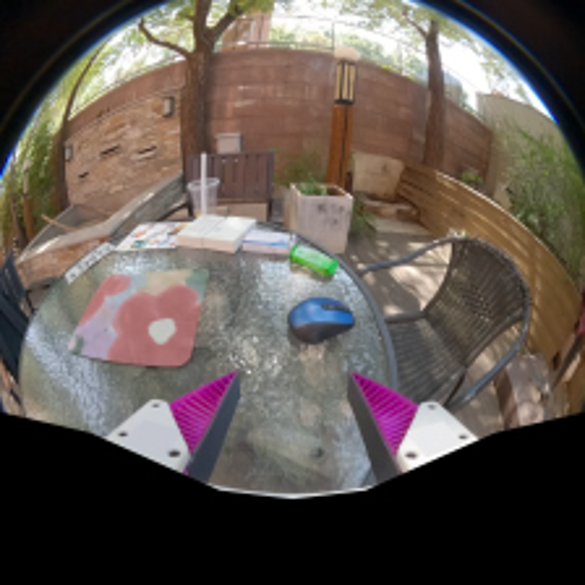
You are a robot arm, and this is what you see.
[request] From the surface at (325, 343), how far is the surface at (429, 225)? Answer in meters. Answer in a sentence.
[reply] That's roughly 3.06 m.
[request] Distance of the surface at (432, 158) from the lens? Answer in meters. Tell me briefly.
[reply] Roughly 2.32 m.
[request] Estimate the camera's range to the surface at (280, 142). Answer in meters. Answer in a sentence.
[reply] I'd estimate 2.72 m.
[request] What's the range from the camera to the surface at (325, 343)? Answer in meters. Tell me briefly.
[reply] Roughly 0.30 m from the viewpoint.
[request] Which of the surface at (291, 312) or the surface at (429, 225) is the shorter distance from the camera? Answer in a sentence.
[reply] The surface at (291, 312) is closer.
[request] Which object, the surface at (447, 178) or the surface at (137, 272), has more distance to the camera? Answer in a sentence.
[reply] I'd go with the surface at (447, 178).
[request] Calculate the distance from the surface at (447, 178) to the surface at (291, 312). Answer in meters. Tell me briefly.
[reply] Best guess: 2.88 m.
